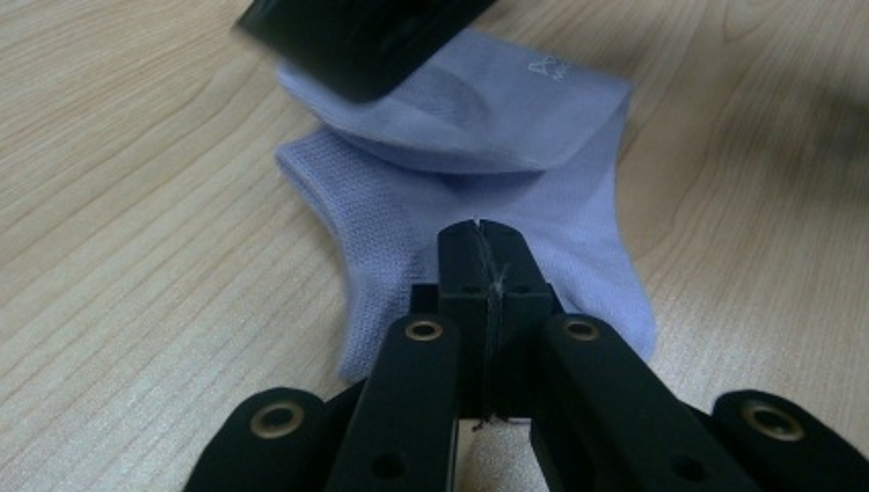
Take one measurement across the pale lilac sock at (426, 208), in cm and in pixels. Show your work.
Real span ≈ 7.6 cm
Opposite edges: (323, 219), (614, 188)
Apparent span = √((614 - 323)² + (219 - 188)²) = 293 px
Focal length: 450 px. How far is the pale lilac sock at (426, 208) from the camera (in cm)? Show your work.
Distance = focal length · real span / apparent span = 450 · 7.6 / 293 = 11.7 cm
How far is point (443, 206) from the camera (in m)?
0.107
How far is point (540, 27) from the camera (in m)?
0.167
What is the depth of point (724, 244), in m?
0.128
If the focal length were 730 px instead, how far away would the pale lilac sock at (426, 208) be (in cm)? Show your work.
Distance = focal length · real span / apparent span = 730 · 7.6 / 293 = 18.9 cm
